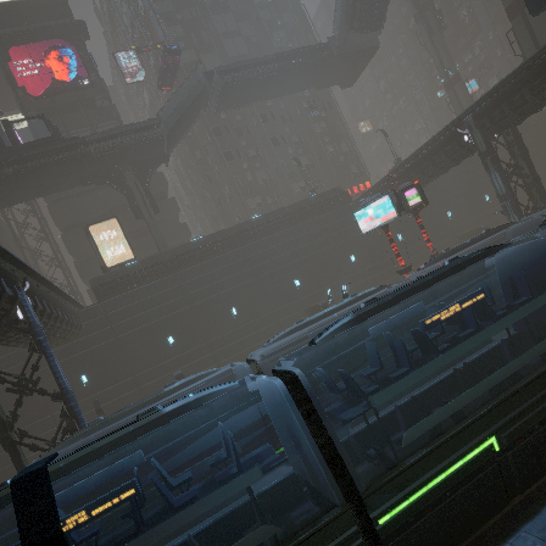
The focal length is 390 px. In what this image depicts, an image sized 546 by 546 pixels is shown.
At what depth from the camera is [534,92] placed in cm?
2175

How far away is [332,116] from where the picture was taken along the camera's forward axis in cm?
5249

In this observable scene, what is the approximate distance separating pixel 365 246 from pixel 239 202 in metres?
15.9

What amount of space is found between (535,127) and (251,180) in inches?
1321

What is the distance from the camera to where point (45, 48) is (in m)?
41.7

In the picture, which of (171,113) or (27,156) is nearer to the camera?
(27,156)

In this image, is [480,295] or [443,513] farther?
[480,295]

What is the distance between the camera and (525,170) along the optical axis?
2635 centimetres

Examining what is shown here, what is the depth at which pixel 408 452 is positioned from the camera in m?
9.17

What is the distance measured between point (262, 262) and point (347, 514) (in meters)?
27.4

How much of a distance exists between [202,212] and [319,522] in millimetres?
51434

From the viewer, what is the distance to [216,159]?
153ft

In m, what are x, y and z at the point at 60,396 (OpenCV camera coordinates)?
(-8.76, 5.16, 15.74)

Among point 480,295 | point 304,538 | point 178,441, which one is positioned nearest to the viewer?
point 304,538

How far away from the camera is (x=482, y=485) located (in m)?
7.74

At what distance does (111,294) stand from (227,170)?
2117cm

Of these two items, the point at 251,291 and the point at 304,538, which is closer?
the point at 304,538

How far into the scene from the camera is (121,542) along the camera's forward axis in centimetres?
618

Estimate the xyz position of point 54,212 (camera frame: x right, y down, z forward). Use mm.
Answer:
(-21630, -5691, 39920)

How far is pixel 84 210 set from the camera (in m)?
40.8

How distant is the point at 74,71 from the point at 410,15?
60252mm

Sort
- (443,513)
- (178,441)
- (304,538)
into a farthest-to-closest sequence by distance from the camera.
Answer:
(178,441) → (443,513) → (304,538)

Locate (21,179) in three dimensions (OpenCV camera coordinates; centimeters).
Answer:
(-1927, -691, 3125)
